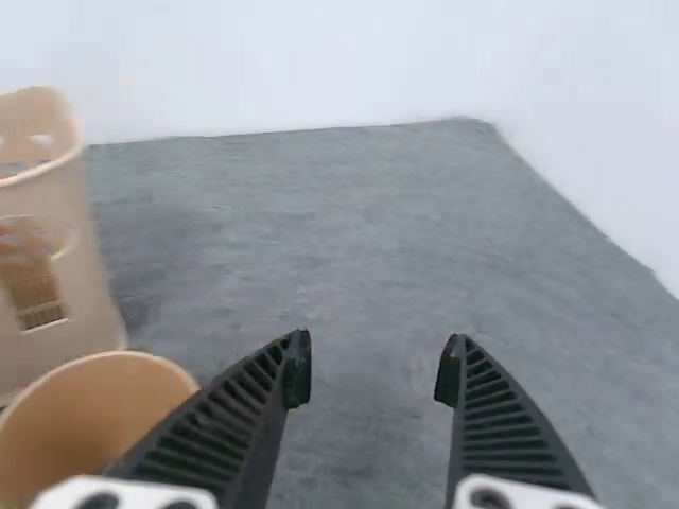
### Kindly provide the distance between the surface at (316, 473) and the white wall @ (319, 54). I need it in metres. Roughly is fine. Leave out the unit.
0.42

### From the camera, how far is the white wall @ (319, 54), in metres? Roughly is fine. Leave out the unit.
0.52

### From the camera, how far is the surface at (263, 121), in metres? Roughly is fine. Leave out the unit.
0.55

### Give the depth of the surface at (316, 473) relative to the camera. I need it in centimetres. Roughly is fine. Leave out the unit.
29

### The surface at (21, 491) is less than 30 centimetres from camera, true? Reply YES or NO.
YES

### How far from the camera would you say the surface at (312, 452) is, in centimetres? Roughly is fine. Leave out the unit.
29

